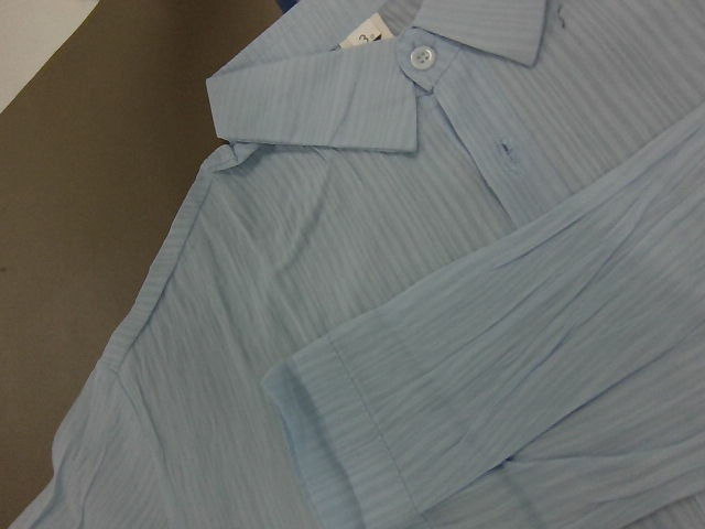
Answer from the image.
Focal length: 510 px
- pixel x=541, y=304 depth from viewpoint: 215 millimeters.
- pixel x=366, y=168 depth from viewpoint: 259 millimeters.
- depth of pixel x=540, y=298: 216 millimeters.
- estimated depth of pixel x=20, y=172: 374 millimeters.
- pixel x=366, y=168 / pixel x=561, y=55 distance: 102 millimeters.
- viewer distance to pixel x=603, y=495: 196 millimeters.
